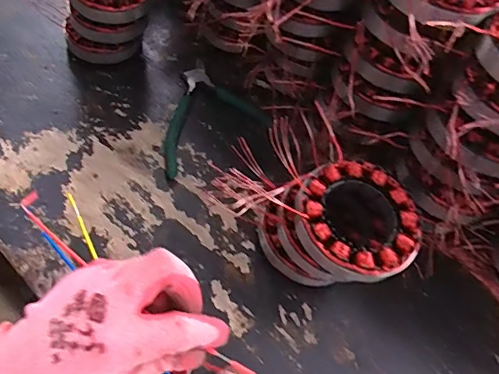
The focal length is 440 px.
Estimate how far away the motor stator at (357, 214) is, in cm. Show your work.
Opposite edges: (294, 223), (420, 223)
Physical size ≈ 9.4 cm
Size in the image = 420 − 294 = 126 px
Distance = focal length × physical size ÷ size in the image = 440 × 9.4 ÷ 126 = 32.8 cm
